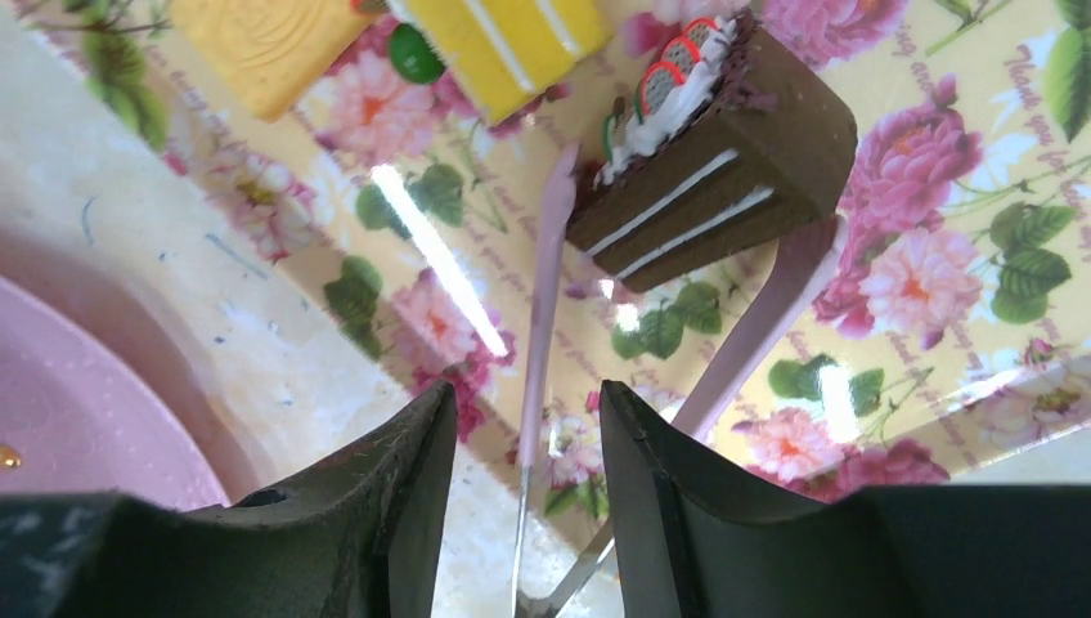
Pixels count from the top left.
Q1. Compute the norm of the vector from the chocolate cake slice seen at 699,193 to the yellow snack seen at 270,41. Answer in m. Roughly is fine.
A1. My estimate is 0.12 metres.

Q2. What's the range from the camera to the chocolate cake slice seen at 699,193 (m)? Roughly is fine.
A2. 0.12 metres, roughly.

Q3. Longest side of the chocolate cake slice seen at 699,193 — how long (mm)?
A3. Roughly 69 millimetres.

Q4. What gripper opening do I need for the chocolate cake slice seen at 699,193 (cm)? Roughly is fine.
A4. About 4 centimetres, judging by the image.

